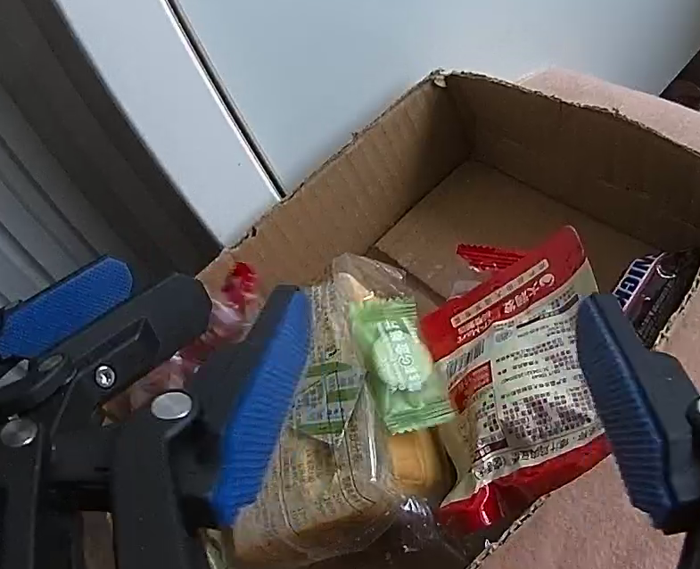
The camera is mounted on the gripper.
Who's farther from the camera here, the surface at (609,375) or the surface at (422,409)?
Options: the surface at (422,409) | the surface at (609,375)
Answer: the surface at (422,409)
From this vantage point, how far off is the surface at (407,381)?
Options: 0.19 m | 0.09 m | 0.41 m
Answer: 0.19 m
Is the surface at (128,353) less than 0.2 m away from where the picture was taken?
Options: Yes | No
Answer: Yes
